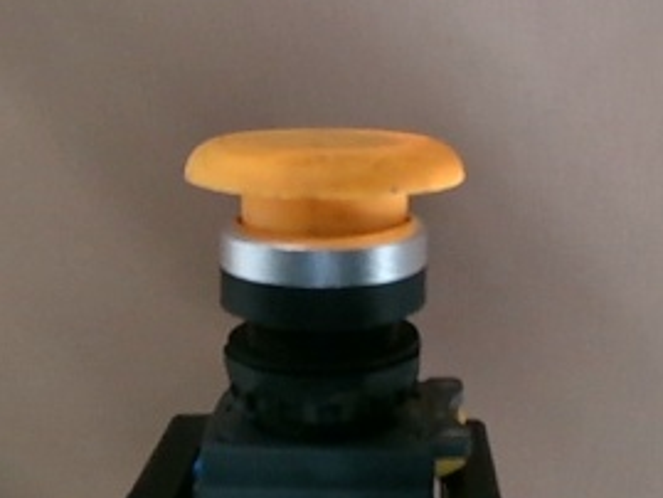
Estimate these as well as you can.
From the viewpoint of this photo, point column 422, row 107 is 26.2 cm away.
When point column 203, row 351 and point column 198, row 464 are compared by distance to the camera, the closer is point column 198, row 464.
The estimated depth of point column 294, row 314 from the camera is 13.2 cm.
